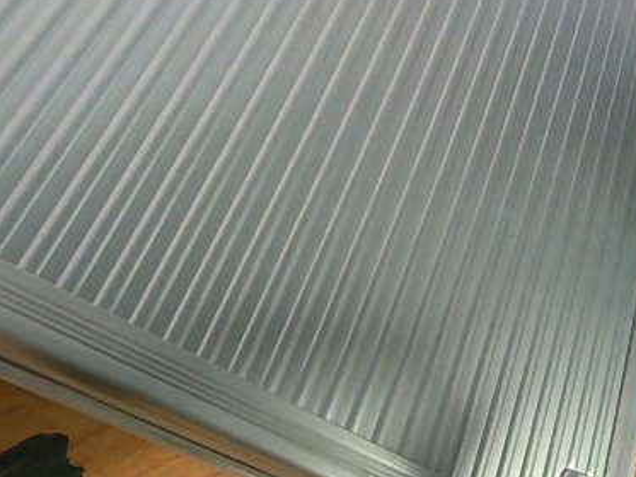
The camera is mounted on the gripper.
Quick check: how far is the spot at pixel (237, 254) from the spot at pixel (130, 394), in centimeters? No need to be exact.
Approximately 2cm
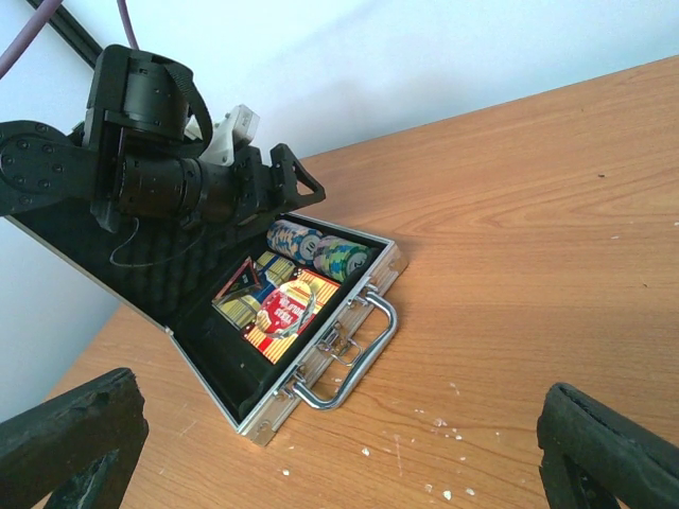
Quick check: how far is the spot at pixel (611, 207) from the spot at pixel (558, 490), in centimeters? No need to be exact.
Approximately 29cm
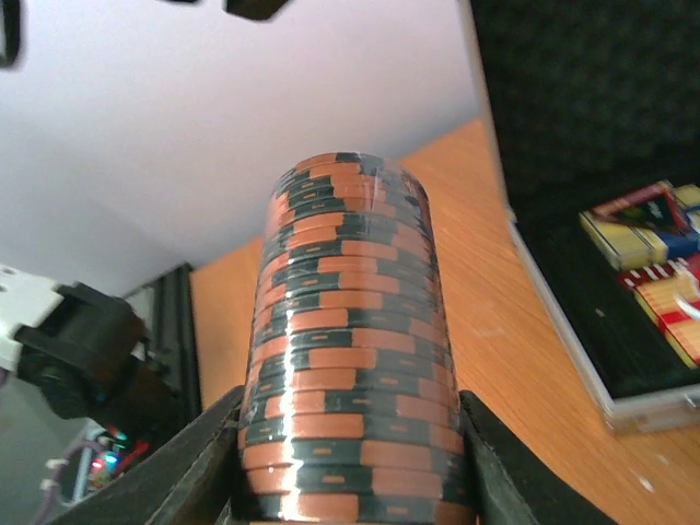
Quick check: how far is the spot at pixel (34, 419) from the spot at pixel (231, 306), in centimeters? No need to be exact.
Approximately 27cm
